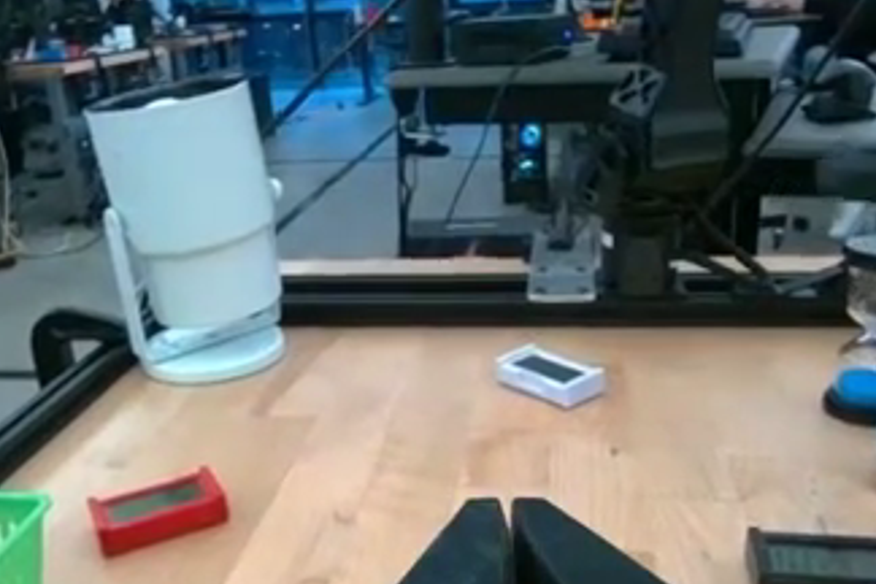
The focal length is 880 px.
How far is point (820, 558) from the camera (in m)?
0.360
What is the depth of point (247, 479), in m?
0.473
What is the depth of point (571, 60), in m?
1.006
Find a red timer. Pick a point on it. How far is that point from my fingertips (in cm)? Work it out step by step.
Where the fingertips would meet: at (498, 526), depth ≈ 11.0 cm
Red timer: at (150, 515), depth ≈ 41.9 cm
Forward = object depth − fingertip depth = 41.9 − 11.0 = 30.9 cm
Right of the fingertips ≈ -13.8 cm
Down from the fingertips ≈ 4.9 cm
Straight-line distance = √(forward² + right² + down²) = √(30.9² + (-13.8)² + 4.9²) = 34.2 cm
